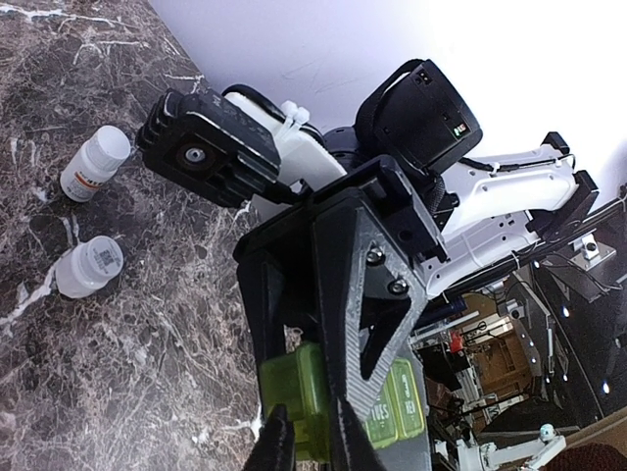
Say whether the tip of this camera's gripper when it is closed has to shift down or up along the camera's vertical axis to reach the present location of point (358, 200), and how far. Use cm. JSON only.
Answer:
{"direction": "up", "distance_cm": 6.8}

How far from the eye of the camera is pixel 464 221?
0.922 ft

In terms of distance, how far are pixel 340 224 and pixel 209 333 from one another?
0.682 ft

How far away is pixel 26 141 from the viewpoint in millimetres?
185

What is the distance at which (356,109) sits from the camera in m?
0.585

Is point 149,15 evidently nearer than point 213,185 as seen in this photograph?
No

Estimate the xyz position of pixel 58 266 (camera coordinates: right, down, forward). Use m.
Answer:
(-0.160, 0.019, 0.177)

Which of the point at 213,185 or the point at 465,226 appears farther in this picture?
the point at 465,226

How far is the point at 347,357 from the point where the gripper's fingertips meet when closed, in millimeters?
22

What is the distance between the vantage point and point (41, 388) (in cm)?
13.8

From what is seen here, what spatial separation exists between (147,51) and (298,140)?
37.3 centimetres

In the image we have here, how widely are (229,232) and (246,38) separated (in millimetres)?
373

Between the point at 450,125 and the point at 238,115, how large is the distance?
0.126m

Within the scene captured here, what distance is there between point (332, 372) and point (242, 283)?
0.220ft

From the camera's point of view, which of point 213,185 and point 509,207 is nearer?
point 213,185

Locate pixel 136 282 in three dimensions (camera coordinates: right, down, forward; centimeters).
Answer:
(-13.2, 3.5, 24.0)

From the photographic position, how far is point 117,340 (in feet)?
0.661

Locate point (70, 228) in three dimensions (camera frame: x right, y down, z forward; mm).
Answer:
(-169, -6, 202)

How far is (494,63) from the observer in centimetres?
50.5

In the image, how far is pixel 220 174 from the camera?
12.8 cm

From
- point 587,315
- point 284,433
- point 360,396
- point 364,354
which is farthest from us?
point 587,315

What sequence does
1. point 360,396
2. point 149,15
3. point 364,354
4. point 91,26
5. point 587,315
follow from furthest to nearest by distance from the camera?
point 587,315
point 149,15
point 91,26
point 364,354
point 360,396

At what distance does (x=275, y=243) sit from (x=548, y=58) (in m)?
0.685

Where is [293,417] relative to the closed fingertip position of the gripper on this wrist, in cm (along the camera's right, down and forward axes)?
(-0.6, 0.2, 0.3)

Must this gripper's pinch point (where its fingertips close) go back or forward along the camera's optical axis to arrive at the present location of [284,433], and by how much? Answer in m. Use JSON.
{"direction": "back", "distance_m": 0.017}

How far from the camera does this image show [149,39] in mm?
391

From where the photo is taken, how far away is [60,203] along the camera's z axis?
7.88 inches
